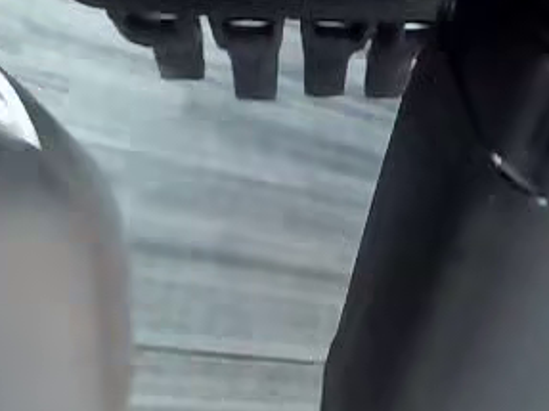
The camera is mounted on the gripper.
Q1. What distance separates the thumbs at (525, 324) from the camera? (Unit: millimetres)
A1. Depth: 45 mm.

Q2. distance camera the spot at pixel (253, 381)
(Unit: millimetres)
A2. 630 mm, roughly.

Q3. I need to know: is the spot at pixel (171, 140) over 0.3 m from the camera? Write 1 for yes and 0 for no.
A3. 1

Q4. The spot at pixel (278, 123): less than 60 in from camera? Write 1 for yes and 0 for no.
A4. 1

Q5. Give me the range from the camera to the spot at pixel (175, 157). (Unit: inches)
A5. 24.2 in from the camera.

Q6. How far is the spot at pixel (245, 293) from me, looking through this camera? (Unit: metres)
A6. 0.633 m, roughly.

